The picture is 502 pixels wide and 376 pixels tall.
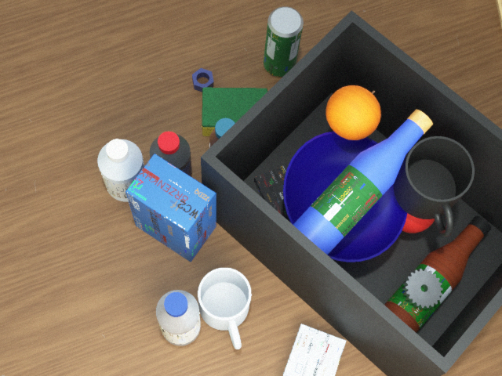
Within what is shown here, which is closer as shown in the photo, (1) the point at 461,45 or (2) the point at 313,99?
(2) the point at 313,99

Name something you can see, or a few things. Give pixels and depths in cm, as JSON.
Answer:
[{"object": "bottle", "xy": [120, 166], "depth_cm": 116.0}]

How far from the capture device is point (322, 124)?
131.4 cm

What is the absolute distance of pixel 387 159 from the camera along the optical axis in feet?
3.506

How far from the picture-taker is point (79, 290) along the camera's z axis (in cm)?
121.2

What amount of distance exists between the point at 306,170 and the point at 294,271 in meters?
0.148

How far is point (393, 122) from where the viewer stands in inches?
49.50

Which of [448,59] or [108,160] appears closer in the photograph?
[108,160]

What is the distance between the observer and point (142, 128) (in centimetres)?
130.3

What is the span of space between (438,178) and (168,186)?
383mm

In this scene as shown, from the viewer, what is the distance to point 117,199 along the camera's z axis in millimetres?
1258

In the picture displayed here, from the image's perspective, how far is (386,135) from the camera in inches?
51.37

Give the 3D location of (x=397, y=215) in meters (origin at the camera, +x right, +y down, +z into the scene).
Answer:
(0.209, 0.040, 1.177)

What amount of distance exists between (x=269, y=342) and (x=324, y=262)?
0.773ft

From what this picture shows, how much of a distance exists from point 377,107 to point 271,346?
37.5 cm

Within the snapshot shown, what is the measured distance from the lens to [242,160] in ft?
3.886

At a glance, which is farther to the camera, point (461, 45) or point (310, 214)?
point (461, 45)

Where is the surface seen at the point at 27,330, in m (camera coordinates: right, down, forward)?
(-0.321, 0.206, 1.189)
